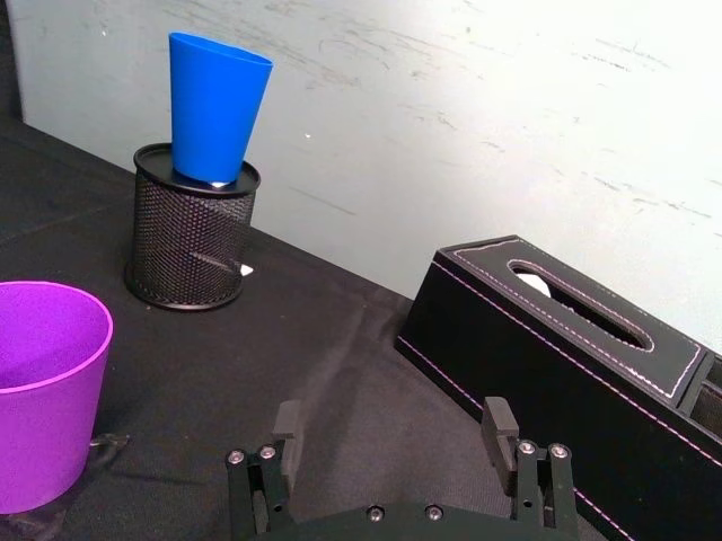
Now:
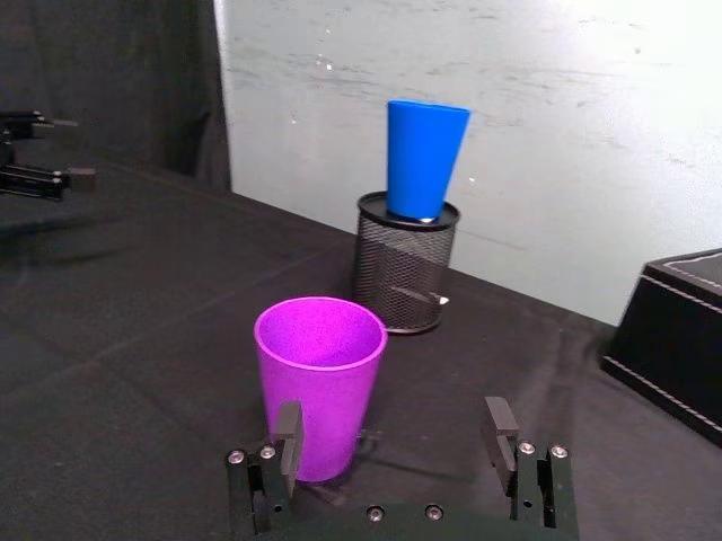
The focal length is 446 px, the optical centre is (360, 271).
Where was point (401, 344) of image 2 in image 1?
[186, 322]
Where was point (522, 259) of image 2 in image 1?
[352, 224]
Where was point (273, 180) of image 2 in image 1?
[80, 104]
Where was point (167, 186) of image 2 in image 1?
out of view
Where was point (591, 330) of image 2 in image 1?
[394, 307]
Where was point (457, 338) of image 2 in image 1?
[253, 315]
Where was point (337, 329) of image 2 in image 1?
[64, 322]
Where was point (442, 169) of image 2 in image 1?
[236, 127]
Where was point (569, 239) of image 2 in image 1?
[395, 208]
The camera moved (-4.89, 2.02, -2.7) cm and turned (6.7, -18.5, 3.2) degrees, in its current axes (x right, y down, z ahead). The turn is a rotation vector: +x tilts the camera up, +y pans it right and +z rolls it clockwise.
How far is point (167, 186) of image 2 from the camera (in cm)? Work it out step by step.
In image 1: out of view, so can't triangulate
Estimated depth: about 66.9 cm
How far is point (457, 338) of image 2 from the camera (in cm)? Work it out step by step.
In image 1: (253, 315)
Lens distortion: small
With the camera's turn undone = (253, 315) rotated by (-6.7, 18.5, -3.2) degrees = (403, 369)
Parallax in x = 403 - 457 = -54 px
Pixels from centre = 403 - 360 = 43 px
Depth = (focal length * move right - pixels from centre * move ahead) / parallax = (446 * (-4.89) - 43 * (-2.7)) / (-54) = (-2180.94 - (-116.1)) / (-54) = -2064.84 / (-54) = 38.2 cm
